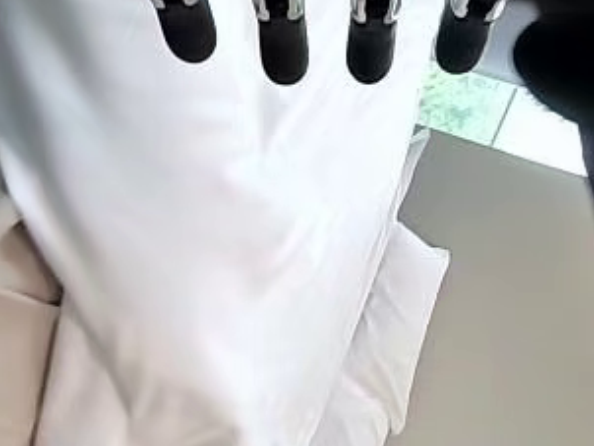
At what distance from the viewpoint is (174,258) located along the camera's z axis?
1.080ft

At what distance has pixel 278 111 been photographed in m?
0.364

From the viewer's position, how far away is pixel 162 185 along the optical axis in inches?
12.23

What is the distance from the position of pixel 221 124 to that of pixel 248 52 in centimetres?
4.4

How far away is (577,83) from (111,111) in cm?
24.8

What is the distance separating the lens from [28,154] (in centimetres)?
29.5

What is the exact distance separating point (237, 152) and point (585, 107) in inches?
10.36

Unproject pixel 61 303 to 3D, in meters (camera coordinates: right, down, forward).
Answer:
(-0.118, 0.041, 0.333)

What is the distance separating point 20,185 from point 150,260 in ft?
0.220

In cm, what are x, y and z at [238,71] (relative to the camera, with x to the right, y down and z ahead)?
(-2.9, -7.8, 31.9)

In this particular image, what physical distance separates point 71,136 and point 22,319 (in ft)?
0.311

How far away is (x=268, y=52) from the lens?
0.187 metres

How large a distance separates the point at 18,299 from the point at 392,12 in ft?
0.766

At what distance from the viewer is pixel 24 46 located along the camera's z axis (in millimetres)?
283

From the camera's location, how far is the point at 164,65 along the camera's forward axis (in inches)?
11.36

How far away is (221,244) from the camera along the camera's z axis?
34.5 centimetres

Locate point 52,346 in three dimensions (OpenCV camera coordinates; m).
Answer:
(-0.125, 0.063, 0.338)

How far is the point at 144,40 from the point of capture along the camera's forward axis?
28.3cm
